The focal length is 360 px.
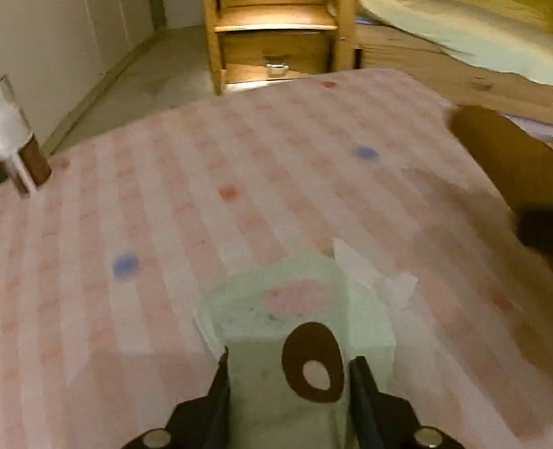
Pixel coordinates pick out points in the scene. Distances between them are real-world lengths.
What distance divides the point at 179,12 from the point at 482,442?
9.053ft

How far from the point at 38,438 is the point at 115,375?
4.9cm

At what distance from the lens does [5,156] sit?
200 millimetres

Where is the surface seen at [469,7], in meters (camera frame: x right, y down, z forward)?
(0.863, -1.069, 1.268)

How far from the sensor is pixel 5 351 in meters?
0.139

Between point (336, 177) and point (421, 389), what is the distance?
13.2 cm

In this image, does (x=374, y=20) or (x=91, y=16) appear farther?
(x=91, y=16)

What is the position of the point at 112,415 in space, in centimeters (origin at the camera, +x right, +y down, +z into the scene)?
(-6.8, 7.3, 11.7)

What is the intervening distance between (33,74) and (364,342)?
53.52 inches

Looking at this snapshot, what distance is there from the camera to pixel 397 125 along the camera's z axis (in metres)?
0.258

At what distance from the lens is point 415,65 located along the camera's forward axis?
3.664 feet

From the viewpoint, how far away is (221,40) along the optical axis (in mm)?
1198

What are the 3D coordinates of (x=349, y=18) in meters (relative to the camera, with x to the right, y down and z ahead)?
(0.229, -0.697, 1.030)

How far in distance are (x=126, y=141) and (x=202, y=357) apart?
0.199 metres

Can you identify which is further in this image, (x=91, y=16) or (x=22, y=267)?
(x=91, y=16)

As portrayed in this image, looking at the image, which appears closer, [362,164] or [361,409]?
[361,409]

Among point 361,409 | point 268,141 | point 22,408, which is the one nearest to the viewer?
point 361,409

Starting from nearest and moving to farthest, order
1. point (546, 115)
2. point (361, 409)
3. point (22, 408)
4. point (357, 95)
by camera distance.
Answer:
point (361, 409), point (22, 408), point (357, 95), point (546, 115)

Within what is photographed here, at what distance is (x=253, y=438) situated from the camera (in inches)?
4.02

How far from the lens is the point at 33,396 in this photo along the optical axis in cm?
12.2

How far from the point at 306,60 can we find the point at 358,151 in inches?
47.69

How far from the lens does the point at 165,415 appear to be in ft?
0.385

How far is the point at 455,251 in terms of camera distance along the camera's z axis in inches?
6.60
